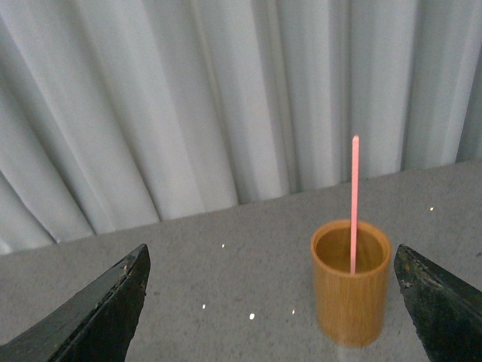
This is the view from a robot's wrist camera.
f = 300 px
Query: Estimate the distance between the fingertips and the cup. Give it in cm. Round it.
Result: 24
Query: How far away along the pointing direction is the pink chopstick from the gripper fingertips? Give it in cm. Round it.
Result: 23
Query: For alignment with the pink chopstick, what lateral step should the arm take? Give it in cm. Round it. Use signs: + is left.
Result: -12
